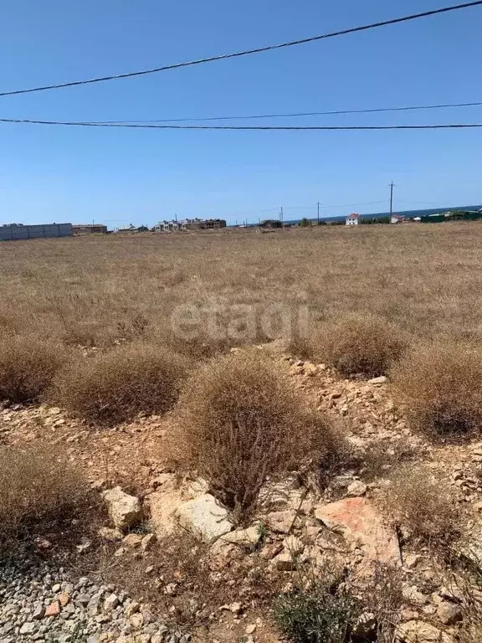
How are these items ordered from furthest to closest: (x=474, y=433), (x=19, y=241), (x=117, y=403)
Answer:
(x=19, y=241) → (x=117, y=403) → (x=474, y=433)

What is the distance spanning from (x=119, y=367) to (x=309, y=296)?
19.1 ft

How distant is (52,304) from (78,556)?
7.69 metres

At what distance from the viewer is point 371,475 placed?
3303 millimetres

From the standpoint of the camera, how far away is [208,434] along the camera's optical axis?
3516mm

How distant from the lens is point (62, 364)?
5383 mm

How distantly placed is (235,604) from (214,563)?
0.29m

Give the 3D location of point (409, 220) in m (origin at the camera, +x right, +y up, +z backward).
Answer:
(25.43, 15.21, -67.31)

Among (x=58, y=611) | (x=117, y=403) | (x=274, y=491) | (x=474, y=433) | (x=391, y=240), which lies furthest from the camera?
(x=391, y=240)

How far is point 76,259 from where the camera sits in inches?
931

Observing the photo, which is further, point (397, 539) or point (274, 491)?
point (274, 491)

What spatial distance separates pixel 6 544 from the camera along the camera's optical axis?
2.65m

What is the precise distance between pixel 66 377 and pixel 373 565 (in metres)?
3.56

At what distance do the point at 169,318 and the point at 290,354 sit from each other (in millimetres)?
2631

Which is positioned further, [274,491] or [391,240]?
[391,240]

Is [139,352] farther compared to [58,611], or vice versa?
[139,352]

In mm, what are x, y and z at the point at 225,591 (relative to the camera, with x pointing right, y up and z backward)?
(-83, -1441, -2383)

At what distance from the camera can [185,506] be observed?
119 inches

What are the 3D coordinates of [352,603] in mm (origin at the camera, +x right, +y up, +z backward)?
(542, -1367, -2166)

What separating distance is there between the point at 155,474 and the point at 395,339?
3343mm

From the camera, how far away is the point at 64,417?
457cm

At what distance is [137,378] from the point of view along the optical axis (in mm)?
4777

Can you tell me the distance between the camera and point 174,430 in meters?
3.80
